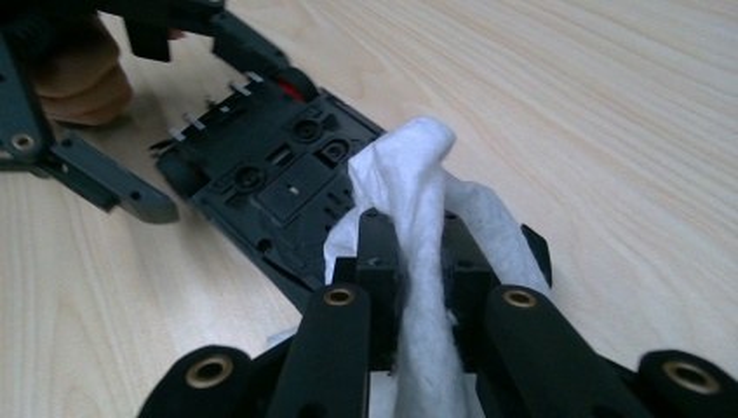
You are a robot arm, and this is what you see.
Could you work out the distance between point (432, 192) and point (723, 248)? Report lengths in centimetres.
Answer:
Approx. 11.2 cm.
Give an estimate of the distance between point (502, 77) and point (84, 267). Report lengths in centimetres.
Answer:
Approx. 21.9 cm.
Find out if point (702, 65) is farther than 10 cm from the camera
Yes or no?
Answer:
Yes.
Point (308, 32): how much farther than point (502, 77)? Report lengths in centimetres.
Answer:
Approx. 5.6 cm.
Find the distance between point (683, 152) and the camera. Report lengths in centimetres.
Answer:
Approx. 15.0 cm.
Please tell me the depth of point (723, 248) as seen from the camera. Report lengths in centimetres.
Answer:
Approx. 12.7 cm.
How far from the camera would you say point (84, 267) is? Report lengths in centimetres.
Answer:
Approx. 17.0 cm.
